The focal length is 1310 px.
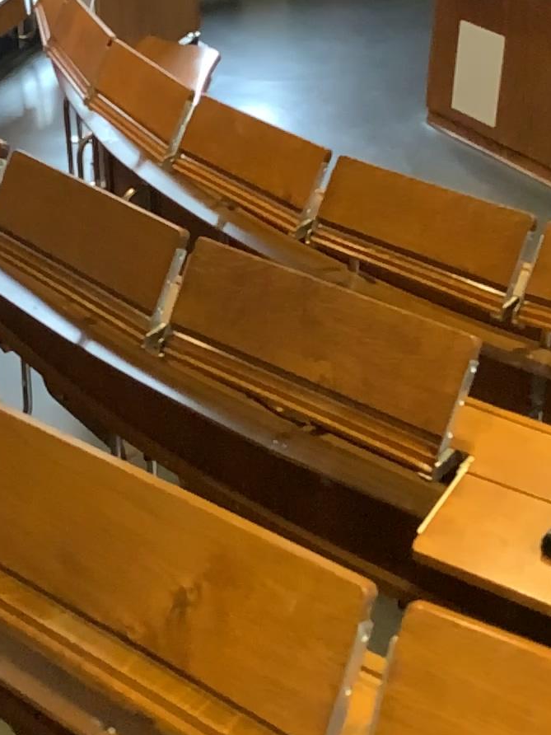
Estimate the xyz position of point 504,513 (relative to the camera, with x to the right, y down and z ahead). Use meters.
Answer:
(0.32, 0.21, 1.90)

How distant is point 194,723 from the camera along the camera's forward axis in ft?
4.16

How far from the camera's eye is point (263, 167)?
10.7 ft

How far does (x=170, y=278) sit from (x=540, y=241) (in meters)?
0.86

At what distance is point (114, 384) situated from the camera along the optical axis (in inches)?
112

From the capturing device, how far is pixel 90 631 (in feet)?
4.37

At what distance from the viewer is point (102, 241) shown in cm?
242

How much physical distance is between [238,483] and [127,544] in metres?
1.33

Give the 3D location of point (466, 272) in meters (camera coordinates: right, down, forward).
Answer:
(0.41, -0.21, 2.87)

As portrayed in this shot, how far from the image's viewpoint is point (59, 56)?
4.11 meters

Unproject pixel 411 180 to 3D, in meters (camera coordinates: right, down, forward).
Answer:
(0.30, -0.42, 2.97)

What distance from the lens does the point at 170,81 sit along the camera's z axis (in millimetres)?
3573

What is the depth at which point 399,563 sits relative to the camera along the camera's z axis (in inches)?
86.1

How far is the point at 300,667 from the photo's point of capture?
119cm
